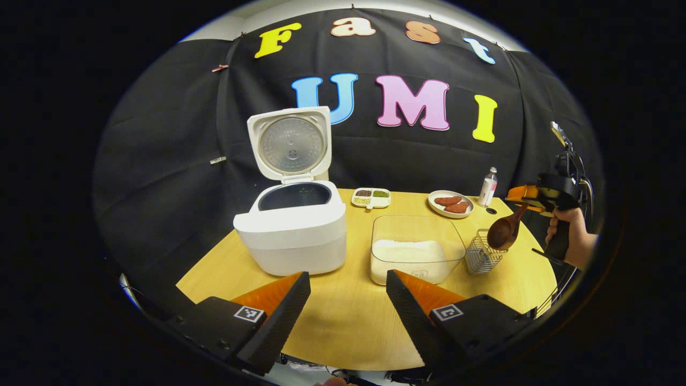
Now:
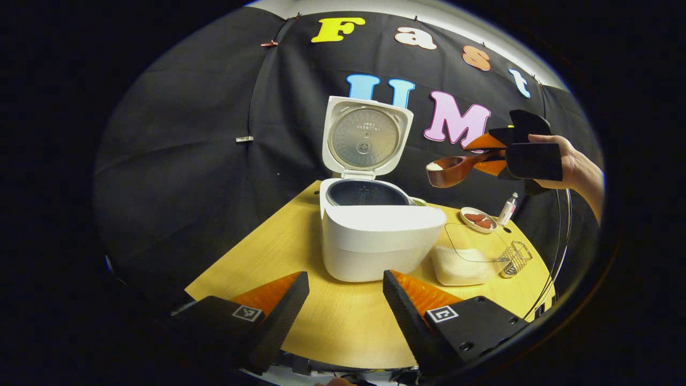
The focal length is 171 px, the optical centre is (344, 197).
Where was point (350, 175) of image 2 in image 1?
[289, 180]
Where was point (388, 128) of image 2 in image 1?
[309, 131]
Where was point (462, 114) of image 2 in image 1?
[415, 94]
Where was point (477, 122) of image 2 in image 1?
[434, 98]
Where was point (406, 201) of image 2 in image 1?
[330, 198]
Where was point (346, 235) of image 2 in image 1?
[244, 237]
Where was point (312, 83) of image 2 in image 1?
[263, 96]
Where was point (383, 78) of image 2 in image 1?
[325, 76]
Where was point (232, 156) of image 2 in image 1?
[210, 177]
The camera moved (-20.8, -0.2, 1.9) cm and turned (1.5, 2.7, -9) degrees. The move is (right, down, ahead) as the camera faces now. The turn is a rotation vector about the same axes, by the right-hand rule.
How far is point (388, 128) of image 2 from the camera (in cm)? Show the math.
Match in image 1: (309, 131)
Lens distortion: too large to triangulate
Estimated depth ≈ 42.4 cm
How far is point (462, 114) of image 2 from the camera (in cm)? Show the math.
Match in image 1: (415, 94)
Lens distortion: too large to triangulate
Estimated depth ≈ 59.9 cm
